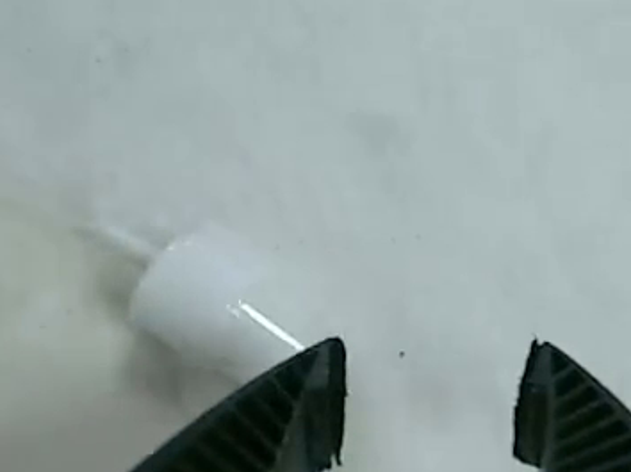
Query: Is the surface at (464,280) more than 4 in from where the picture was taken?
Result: Yes.
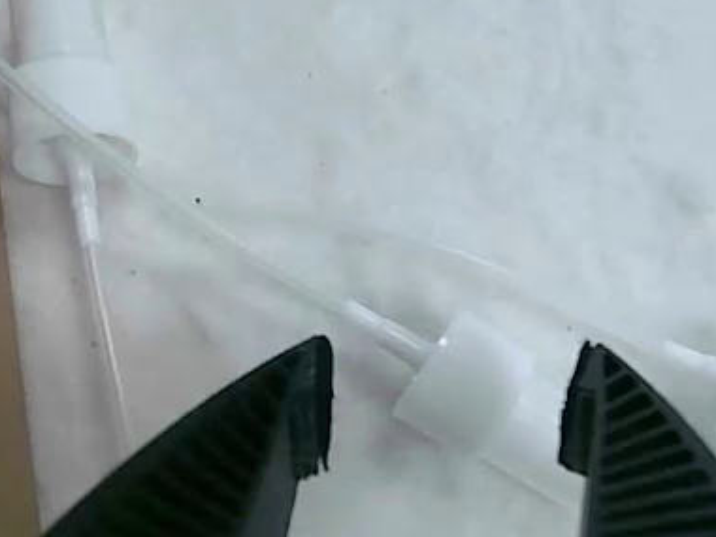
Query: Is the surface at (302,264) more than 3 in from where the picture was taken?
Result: Yes.
